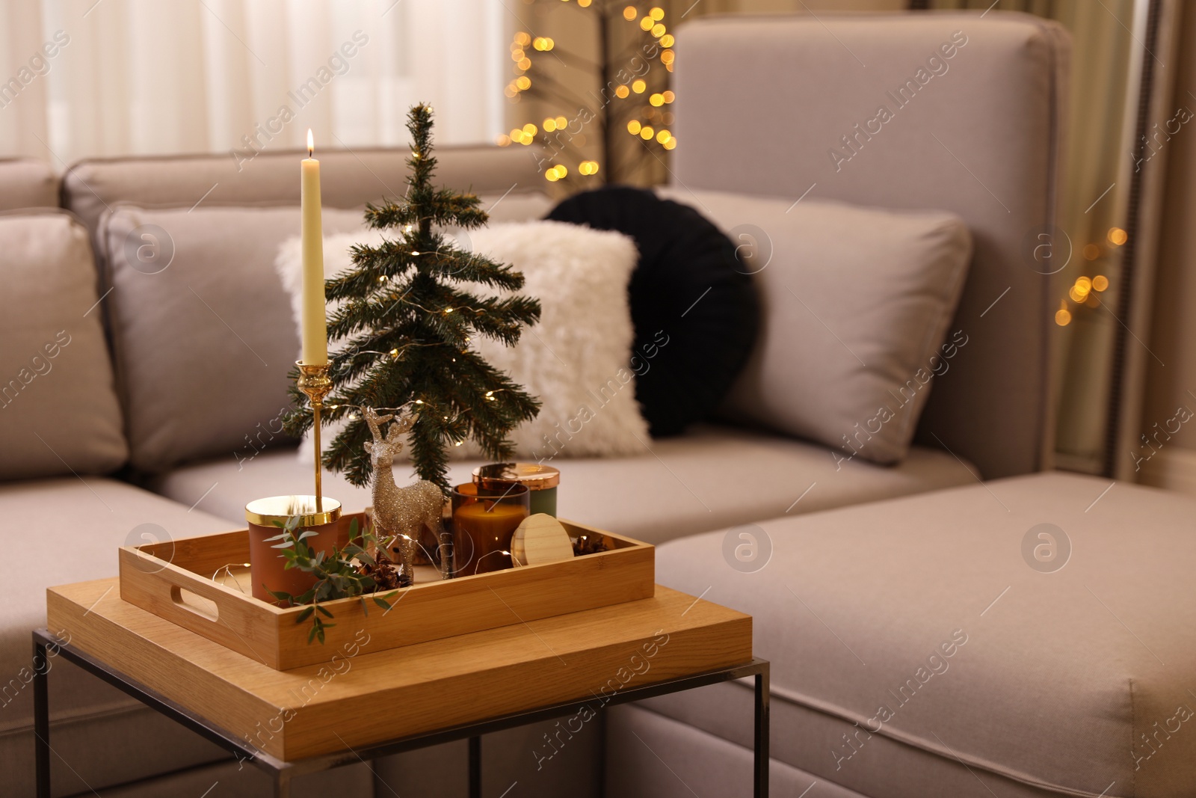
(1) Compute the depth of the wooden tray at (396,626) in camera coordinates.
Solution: It's roughly 1.22m from the lens.
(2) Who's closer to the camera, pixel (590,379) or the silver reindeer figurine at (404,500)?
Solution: The silver reindeer figurine at (404,500) is closer.
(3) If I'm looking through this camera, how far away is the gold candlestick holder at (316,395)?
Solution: Around 1.25m.
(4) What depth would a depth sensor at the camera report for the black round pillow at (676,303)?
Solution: Roughly 1.95m.
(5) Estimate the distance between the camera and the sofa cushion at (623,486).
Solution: I'd estimate 1.77m.
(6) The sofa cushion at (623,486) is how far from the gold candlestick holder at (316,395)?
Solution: Somewhere around 0.57m.
